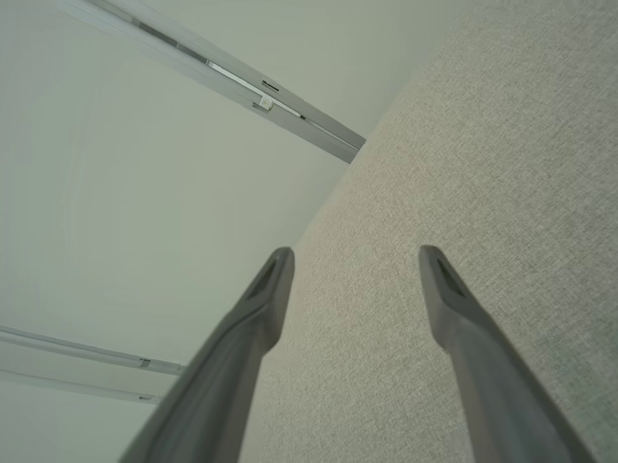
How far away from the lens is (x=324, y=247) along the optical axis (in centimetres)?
34.8

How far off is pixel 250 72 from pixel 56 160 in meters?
0.428

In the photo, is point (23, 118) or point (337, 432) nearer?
point (337, 432)

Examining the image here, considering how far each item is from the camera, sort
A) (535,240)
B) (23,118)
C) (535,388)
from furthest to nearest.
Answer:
(23,118), (535,240), (535,388)

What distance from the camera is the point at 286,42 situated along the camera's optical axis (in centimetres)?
56.9

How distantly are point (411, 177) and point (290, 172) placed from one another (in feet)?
1.585

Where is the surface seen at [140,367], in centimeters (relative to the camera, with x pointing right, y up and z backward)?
(-51.7, -41.9, -102.2)

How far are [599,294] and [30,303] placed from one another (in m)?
1.148

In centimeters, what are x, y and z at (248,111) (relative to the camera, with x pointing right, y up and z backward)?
(-11.7, 23.5, -63.2)

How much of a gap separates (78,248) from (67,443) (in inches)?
18.99

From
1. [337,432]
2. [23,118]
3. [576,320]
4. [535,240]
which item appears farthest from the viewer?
[23,118]

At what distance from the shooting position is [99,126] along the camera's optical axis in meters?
0.637

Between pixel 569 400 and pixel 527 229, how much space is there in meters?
0.077

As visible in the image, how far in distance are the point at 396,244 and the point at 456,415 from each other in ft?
0.385

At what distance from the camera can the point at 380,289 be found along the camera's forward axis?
0.746 ft

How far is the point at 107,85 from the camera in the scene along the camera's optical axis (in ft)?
1.958

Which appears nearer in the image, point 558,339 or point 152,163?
point 558,339

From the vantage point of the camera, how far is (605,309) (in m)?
0.106

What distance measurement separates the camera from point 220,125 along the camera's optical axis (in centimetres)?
64.4

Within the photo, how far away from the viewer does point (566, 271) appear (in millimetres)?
124

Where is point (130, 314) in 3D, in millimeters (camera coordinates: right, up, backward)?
(-488, -227, -918)

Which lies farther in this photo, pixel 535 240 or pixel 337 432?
pixel 337 432

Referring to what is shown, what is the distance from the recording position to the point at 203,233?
0.782 meters
